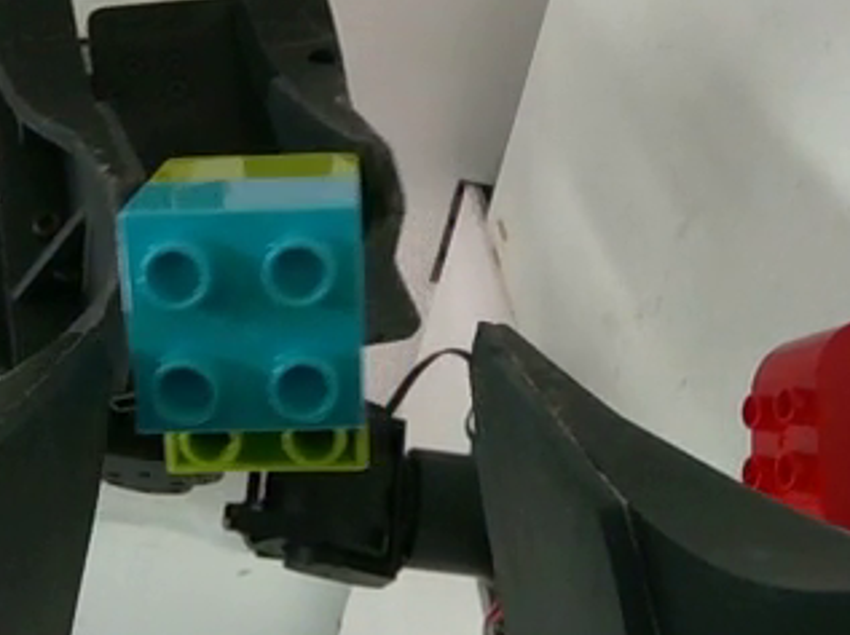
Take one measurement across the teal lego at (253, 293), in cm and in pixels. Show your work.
Actual size ≈ 2.9 cm
Opposite edges: (123, 299), (362, 289)
Apparent size = √((362 − 123)² + (299 − 289)²) = 239 px
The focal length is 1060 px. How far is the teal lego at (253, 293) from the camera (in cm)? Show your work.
Depth = focal length × actual size / apparent size = 1060 × 2.9 / 239 = 12.9 cm
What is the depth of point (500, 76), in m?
0.775
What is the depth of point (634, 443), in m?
0.098
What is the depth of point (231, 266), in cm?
12.4
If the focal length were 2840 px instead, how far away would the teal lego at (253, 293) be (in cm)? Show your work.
Depth = focal length × actual size / apparent size = 2840 × 2.9 / 239 = 34.5 cm
